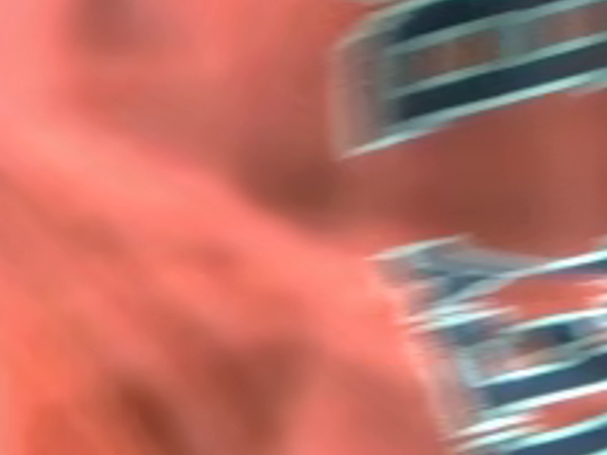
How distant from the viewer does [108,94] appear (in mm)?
188

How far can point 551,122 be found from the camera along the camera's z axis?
0.179 metres

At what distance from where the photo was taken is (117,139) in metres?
0.189

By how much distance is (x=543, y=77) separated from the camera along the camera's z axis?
0.583 ft
